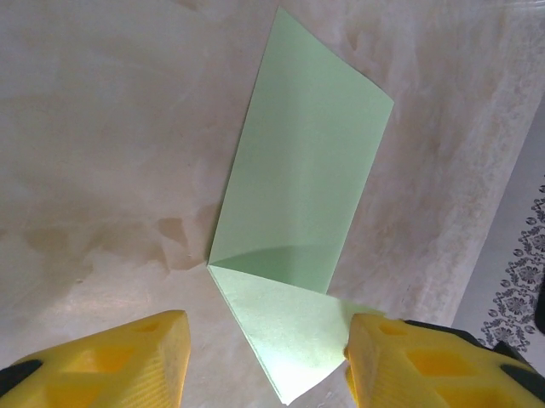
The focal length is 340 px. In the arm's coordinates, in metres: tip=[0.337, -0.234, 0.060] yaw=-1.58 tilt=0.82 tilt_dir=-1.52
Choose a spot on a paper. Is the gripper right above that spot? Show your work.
Paper: pixel (317, 119)
Going straight down, the gripper lands at: (180, 266)
Error right in the image ≈ 0.075 m
Error up in the image ≈ 0.045 m
Image right, in the arm's axes = (cos(yaw), sin(yaw)) = (cos(-1.58), sin(-1.58)) = (-0.009, -1.000)
Image up, in the arm's axes = (-sin(yaw), cos(yaw)) = (1.000, -0.009)
Move = error right · image right + error up · image up = 0.075 · (-0.009, -1.000) + 0.045 · (1.000, -0.009) = (0.044, -0.075) m
New position = tip + move = (0.337, -0.234) + (0.044, -0.075) = (0.381, -0.309) m
Length of the move = √(0.044² + (-0.075)²) = 0.087 m
Lined up (within 0.02 m)? 0.087 ≥ 0.02, so no
